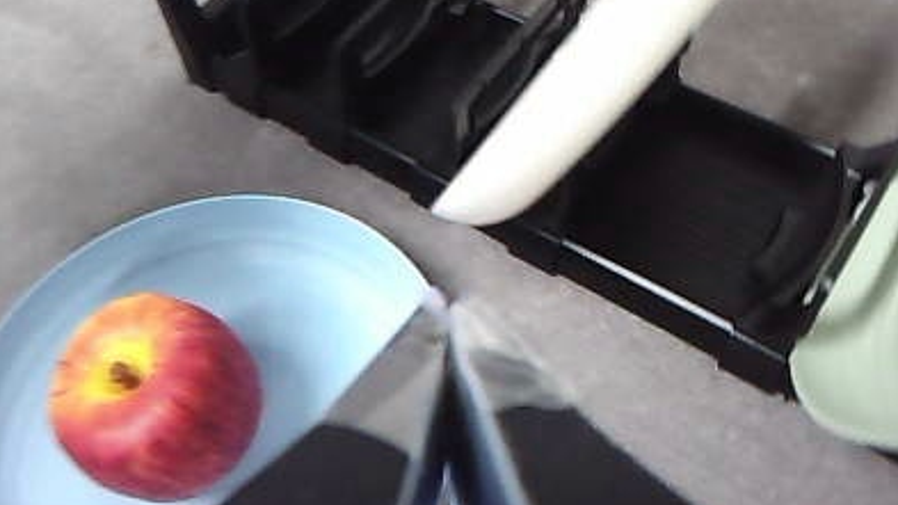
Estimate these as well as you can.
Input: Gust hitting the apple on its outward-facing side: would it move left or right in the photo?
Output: right
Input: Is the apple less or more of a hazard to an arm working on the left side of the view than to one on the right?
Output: more
